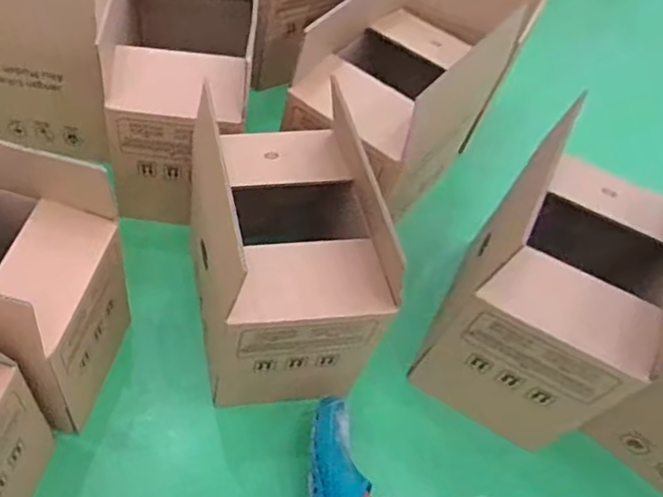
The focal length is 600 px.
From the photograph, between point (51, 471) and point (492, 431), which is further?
point (492, 431)

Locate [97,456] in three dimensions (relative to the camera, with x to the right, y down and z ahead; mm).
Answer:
(-406, 363, 958)

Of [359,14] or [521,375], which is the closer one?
[521,375]

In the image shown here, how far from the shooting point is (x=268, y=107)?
166.3 centimetres

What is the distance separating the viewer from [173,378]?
105.8cm

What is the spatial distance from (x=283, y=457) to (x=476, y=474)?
0.400 m

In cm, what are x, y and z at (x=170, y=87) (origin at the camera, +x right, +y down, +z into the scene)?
(-27.5, -26.9, 99.0)

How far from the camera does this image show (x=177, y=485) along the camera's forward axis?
954 mm

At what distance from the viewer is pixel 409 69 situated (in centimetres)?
121.4

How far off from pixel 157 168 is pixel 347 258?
0.433m

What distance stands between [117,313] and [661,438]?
913mm

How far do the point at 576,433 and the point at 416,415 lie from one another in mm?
264

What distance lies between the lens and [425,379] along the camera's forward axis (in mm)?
1159

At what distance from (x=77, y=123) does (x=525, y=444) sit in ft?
3.542

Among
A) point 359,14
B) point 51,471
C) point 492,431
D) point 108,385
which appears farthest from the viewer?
point 359,14

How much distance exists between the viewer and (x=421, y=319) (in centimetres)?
134.0

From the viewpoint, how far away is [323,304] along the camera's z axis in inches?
34.56

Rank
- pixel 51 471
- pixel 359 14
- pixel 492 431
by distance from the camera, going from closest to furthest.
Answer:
1. pixel 51 471
2. pixel 492 431
3. pixel 359 14

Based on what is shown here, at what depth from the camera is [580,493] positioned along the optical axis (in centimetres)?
115.0

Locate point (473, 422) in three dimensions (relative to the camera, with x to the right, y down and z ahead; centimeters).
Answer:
(24.6, 32.4, 117.2)

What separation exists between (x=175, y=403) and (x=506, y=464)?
0.615 meters

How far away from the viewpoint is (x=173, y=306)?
3.744ft
